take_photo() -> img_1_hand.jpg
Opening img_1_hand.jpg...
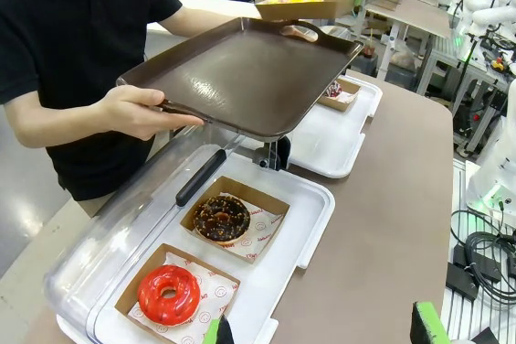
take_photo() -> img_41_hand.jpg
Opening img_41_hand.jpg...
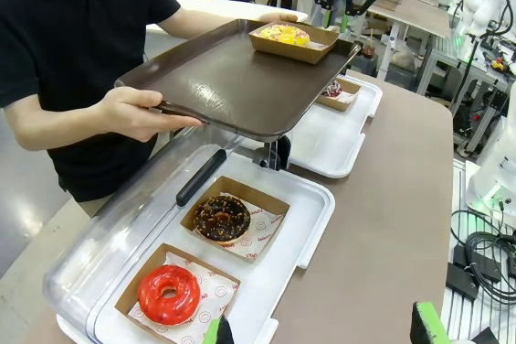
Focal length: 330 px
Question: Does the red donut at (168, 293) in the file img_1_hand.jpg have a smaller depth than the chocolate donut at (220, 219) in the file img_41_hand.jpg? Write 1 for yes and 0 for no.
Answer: 1

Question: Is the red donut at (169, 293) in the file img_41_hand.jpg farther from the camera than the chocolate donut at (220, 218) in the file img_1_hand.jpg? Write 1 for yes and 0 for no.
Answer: 0

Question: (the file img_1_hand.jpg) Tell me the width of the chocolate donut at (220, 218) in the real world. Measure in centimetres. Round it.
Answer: 9 cm

